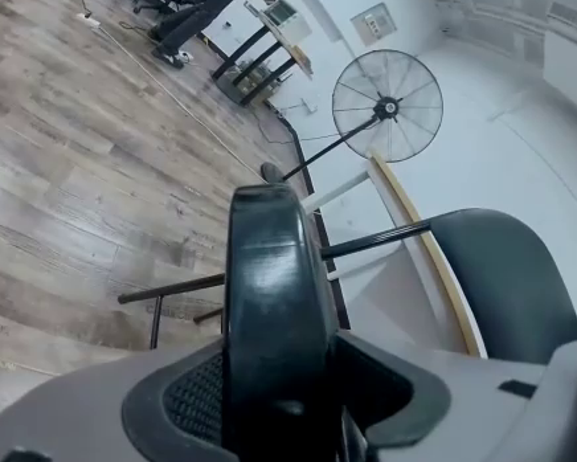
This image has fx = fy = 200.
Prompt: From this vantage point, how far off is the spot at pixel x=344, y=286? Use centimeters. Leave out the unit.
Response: 164

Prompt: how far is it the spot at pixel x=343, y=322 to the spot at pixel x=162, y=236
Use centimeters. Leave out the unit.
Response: 144

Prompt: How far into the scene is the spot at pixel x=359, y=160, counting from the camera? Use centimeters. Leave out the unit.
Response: 217

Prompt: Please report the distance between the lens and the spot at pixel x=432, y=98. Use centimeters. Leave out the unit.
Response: 109

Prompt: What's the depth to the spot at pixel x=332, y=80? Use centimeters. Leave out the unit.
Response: 267

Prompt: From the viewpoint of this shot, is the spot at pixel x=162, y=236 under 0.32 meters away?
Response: No

